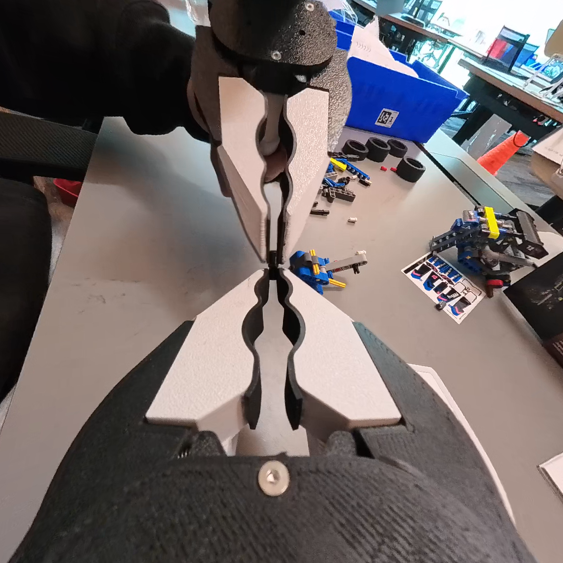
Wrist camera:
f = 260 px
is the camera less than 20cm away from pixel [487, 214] No
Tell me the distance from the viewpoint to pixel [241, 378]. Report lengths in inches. Pixel [241, 378] has a depth from the camera of 2.8in.
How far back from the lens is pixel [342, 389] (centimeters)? Looking through the camera, pixel [342, 389] is about 7.0cm away.
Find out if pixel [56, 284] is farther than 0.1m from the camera Yes
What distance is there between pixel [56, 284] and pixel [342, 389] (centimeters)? Going straight from pixel [56, 284] to pixel [342, 389] covers 20.7cm.
